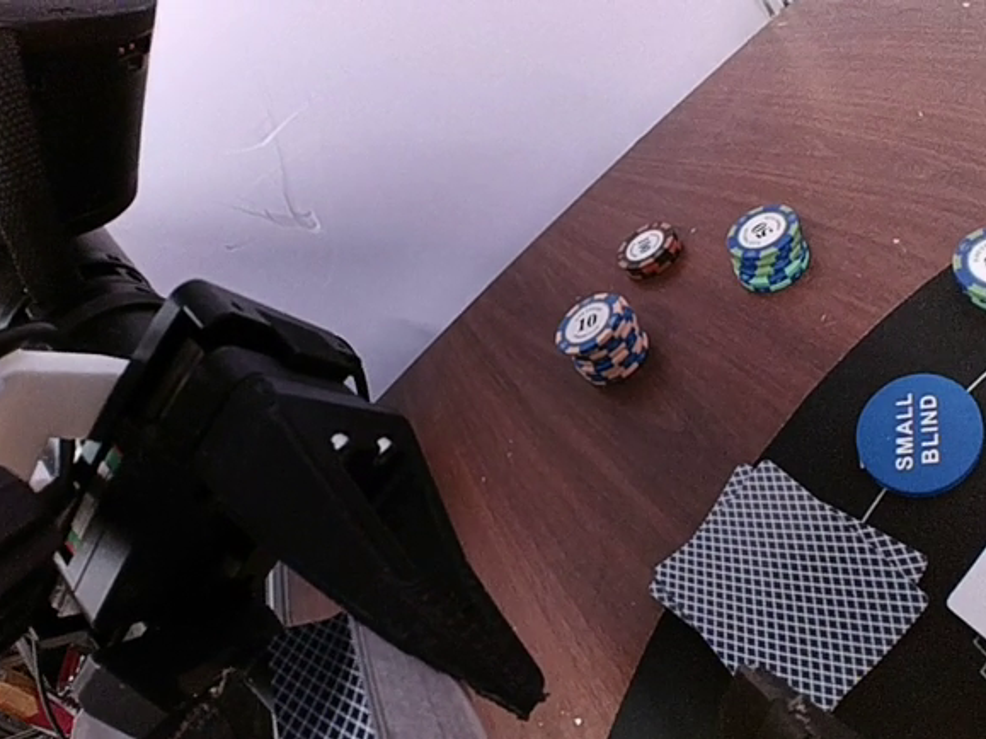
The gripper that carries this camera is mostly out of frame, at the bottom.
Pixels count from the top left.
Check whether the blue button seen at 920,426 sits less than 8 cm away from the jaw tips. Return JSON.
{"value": false}
